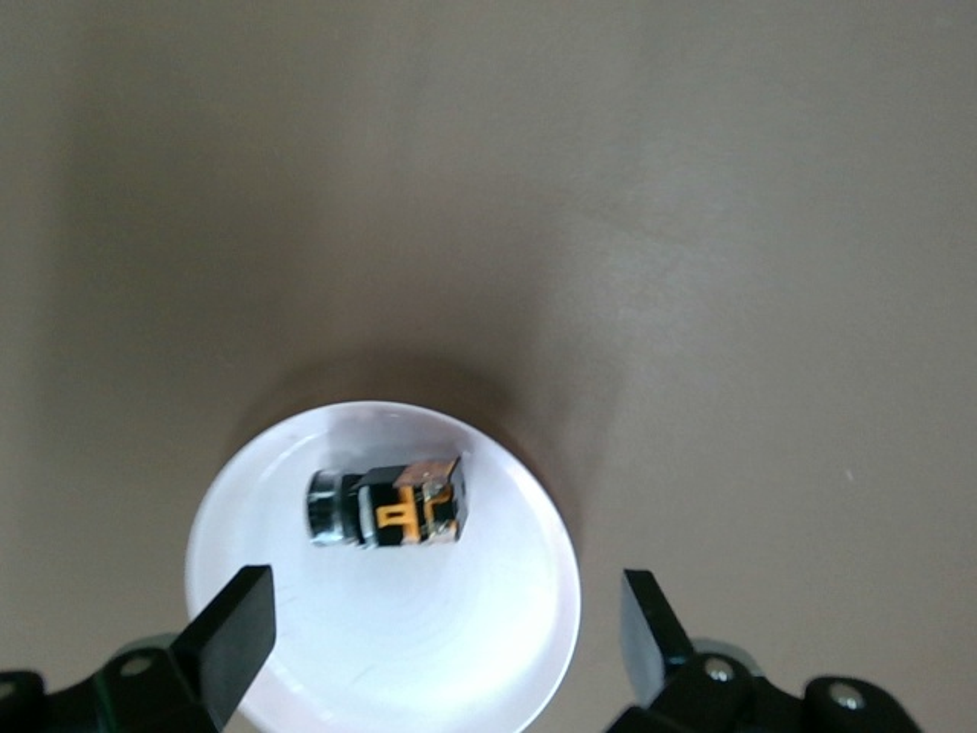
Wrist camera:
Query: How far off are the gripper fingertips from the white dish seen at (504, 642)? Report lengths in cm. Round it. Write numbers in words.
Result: fourteen centimetres
